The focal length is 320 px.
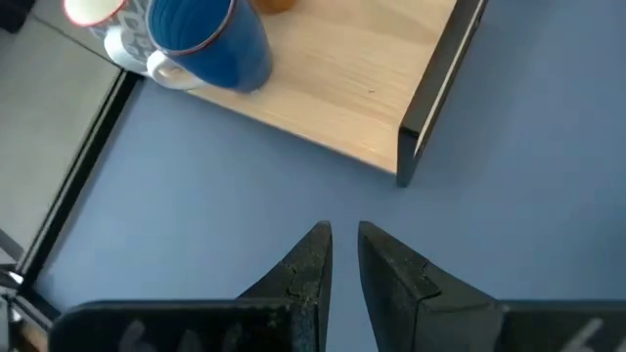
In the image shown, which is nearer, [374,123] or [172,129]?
[374,123]

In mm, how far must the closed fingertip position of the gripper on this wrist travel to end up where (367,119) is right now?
216

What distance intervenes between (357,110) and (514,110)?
156mm

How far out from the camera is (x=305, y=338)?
45mm

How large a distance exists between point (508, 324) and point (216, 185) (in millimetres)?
387

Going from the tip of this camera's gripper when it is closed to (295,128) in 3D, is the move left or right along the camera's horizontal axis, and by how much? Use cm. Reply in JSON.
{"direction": "left", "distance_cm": 3.0}

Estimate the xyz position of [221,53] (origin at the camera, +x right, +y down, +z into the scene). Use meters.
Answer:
(-0.077, -0.103, 0.257)

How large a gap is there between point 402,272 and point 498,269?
10.98 inches

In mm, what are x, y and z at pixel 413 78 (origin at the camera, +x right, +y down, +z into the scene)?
(93, -96, 301)

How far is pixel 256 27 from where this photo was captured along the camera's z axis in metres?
0.288

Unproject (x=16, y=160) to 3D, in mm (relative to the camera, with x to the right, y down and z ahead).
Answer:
(-481, -30, 504)

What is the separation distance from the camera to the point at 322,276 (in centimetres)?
6.8

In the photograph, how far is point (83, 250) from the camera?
1.444 ft

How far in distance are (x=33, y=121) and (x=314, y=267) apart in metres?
0.642

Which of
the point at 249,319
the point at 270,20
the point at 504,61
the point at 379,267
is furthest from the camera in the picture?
the point at 270,20

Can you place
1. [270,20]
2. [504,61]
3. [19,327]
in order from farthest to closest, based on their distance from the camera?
[19,327]
[270,20]
[504,61]

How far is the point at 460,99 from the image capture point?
32.8 centimetres

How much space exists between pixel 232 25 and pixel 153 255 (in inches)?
12.00

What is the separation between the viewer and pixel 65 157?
0.471m

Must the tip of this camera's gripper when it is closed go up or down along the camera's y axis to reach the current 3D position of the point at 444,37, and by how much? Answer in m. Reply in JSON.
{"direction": "up", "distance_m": 0.093}

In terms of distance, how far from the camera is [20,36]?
553 mm

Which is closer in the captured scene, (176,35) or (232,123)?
(176,35)

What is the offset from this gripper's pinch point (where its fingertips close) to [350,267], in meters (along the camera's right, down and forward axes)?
(0.027, 0.073, 0.223)

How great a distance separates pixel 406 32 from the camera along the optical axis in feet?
1.020

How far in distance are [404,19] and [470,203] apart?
195 millimetres

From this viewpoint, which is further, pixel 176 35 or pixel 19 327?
pixel 19 327

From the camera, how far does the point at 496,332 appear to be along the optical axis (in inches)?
1.48
